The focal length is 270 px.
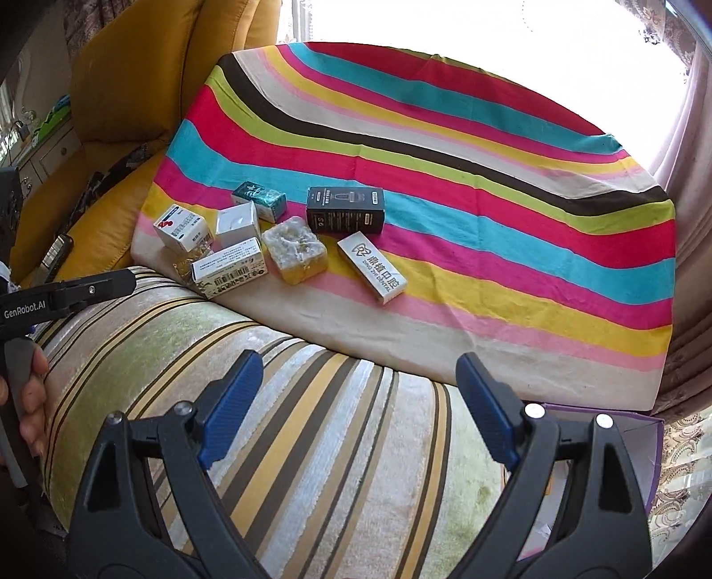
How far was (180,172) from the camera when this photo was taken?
0.329m

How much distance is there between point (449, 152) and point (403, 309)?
0.332 m

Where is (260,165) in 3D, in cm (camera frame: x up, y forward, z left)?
(17.3, 38.2, 15.5)

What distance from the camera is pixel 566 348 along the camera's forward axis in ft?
0.785

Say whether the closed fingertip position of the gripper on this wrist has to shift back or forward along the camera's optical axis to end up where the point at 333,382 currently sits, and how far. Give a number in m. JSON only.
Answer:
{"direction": "forward", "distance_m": 0.042}

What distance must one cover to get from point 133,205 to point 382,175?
1.282 feet

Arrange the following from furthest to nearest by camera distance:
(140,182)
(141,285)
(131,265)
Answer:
1. (140,182)
2. (131,265)
3. (141,285)

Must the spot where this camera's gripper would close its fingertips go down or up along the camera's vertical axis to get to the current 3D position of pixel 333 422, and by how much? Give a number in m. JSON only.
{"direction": "down", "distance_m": 0.046}

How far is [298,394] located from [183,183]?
1.201ft

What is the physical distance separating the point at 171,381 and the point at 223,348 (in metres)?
0.048

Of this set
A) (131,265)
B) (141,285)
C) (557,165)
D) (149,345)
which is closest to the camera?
(149,345)

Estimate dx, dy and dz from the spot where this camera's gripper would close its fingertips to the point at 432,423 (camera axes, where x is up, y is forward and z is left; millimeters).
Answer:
(-58, 26, -45)

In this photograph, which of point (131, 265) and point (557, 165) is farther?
point (557, 165)

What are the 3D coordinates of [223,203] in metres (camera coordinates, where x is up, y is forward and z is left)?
(0.101, 0.333, 0.187)

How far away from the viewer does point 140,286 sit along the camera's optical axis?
20.8cm

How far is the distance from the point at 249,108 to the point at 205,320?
403 millimetres

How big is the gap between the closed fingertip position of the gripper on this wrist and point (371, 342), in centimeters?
11.2

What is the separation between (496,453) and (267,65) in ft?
2.060

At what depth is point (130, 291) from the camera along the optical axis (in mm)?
138

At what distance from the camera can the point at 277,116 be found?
1.432 feet

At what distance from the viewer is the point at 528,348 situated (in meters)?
0.240

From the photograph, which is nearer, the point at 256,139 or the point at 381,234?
the point at 381,234

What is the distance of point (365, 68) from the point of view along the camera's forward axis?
1.645ft

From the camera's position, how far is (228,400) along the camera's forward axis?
0.077 m

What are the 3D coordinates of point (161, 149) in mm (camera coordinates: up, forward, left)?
(252, 394, 394)

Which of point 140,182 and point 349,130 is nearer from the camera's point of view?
point 140,182

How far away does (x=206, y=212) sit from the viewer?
12.64 inches
